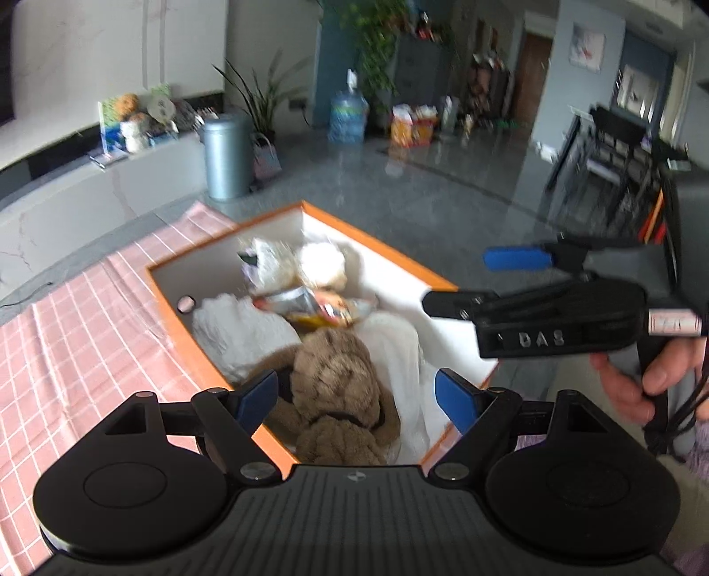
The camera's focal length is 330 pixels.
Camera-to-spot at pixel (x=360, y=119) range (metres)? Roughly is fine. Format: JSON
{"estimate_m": 2.2}
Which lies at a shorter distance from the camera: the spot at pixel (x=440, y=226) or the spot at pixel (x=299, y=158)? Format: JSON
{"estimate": "spot at pixel (x=440, y=226)"}
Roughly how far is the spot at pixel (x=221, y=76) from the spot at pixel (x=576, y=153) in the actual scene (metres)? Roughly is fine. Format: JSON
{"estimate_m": 2.7}
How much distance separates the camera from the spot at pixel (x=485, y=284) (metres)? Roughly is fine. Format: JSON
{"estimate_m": 1.2}
